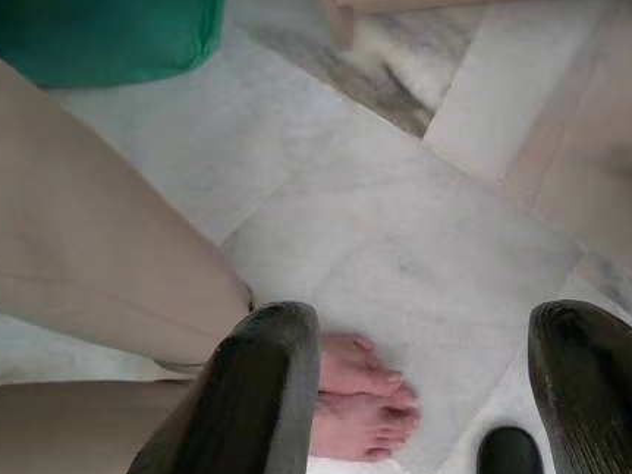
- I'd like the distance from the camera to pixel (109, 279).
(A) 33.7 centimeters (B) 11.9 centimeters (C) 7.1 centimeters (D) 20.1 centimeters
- A
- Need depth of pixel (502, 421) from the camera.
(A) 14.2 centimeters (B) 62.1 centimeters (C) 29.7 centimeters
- B
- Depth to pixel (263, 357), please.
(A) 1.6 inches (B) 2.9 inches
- B
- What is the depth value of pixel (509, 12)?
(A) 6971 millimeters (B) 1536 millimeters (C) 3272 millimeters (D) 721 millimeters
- D
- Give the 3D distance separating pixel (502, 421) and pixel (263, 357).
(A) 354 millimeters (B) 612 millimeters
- B
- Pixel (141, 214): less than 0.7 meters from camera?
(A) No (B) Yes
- B
